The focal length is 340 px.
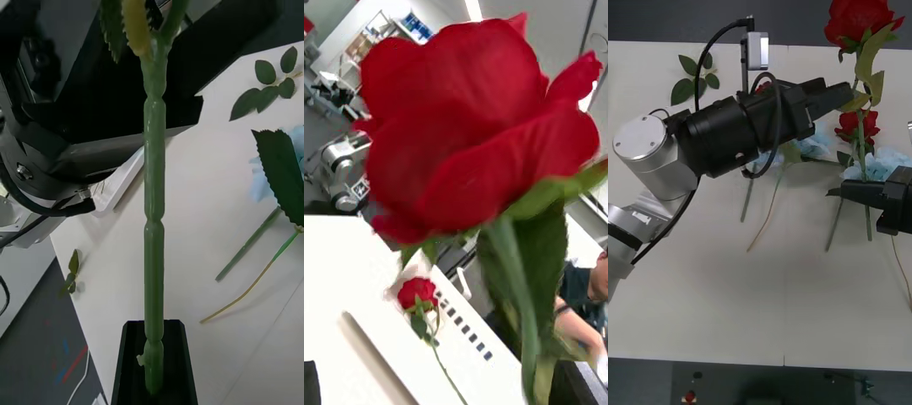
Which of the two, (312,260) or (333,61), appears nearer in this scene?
(312,260)

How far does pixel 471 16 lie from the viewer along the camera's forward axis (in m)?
5.282

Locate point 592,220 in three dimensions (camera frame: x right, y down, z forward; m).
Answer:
(2.063, 0.277, 5.272)

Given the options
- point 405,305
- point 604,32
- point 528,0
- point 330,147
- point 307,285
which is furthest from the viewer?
point 528,0

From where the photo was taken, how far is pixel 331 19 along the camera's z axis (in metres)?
5.705

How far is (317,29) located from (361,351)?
250.97 inches

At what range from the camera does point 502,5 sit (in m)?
4.358

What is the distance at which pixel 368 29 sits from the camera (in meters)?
5.779

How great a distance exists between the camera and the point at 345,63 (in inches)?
226.38

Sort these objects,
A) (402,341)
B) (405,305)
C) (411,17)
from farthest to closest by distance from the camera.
(411,17), (405,305), (402,341)

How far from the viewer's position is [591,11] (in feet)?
10.647

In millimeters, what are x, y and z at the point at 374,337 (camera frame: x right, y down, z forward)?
(-141, 235, 585)

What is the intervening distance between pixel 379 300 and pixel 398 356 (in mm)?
137

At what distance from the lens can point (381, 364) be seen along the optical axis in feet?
1.885

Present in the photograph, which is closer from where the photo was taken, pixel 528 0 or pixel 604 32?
pixel 604 32

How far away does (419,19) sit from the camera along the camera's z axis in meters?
5.751

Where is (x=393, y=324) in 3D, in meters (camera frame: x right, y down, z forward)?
(-0.127, 0.248, 0.686)

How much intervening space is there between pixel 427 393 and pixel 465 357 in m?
0.191

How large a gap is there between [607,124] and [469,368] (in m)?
4.603

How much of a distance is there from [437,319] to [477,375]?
0.151m

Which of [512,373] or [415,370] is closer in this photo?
[415,370]

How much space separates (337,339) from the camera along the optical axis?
534 millimetres

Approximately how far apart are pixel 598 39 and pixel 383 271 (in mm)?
3609
